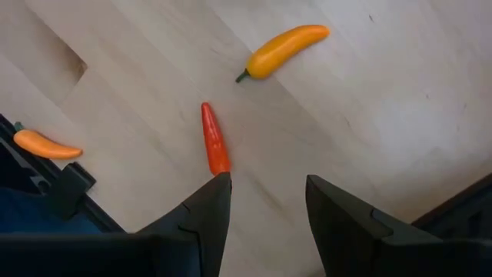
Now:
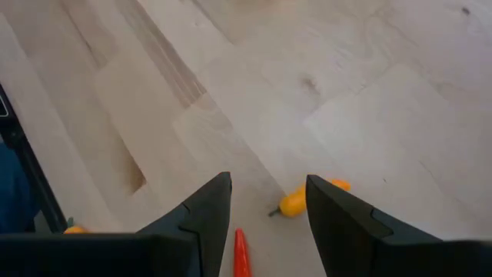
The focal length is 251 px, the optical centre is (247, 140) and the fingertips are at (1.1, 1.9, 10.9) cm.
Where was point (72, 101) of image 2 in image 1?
out of view
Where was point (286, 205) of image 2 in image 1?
[253, 64]
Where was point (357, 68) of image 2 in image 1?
out of view
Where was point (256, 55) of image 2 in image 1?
out of view
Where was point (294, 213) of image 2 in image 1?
[263, 72]
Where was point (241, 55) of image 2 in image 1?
out of view
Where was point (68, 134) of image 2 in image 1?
out of view
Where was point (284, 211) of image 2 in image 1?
[252, 72]
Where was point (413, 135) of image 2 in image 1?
out of view
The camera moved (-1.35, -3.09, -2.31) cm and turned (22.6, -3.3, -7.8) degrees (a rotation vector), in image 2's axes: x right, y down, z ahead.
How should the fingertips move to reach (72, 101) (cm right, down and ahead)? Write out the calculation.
Same point in image 1: out of view, so can't triangulate
Depth by eye ≈ 26.0 cm
Right of the camera ≈ -18.4 cm
Down from the camera ≈ -4.1 cm
From the fingertips = (right, down, depth) - fingertips = (-18.4, -4.1, 26.0) - (1.1, 1.9, 10.9) = (-19.5, -6.0, 15.1) cm
Between the fingers? no
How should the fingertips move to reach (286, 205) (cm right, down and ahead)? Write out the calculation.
Same point in image 1: (253, 64)
Lens distortion: small
With the camera's turn undone = (253, 64) rotated by (-22.6, 3.3, 7.8) degrees = (270, 167)
Shift in y = 167 - 205 = -38 px
Pixels from centre = 167 - 140 = 27 px
Depth = (focal length × move down - pixels from centre × move ahead) / shift = (251 × (-3.09) - 27 × (-2.31)) / (-38) = (-775.59 - (-62.37)) / (-38) = -713.22 / (-38) = 18.8 cm
Right of the camera = (x - centre x) × depth / focal length = (286 - 247) × 18.8 / 251 = 2.9 cm
Down from the camera = (y - centre y) × depth / focal length = (205 - 140) × 18.8 / 251 = 4.9 cm
From the fingertips = (right, down, depth) - fingertips = (2.9, 4.9, 18.8) - (1.1, 1.9, 10.9) = (1.8, 3.0, 7.9) cm
Between the fingers? no
